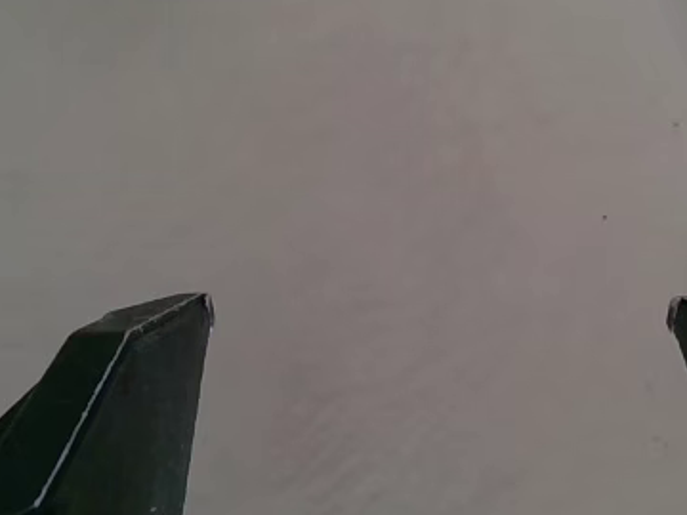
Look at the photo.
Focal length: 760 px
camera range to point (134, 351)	8 centimeters
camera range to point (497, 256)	18 centimeters
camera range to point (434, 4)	19 centimeters
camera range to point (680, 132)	20 centimeters
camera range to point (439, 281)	17 centimeters
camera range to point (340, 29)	18 centimeters
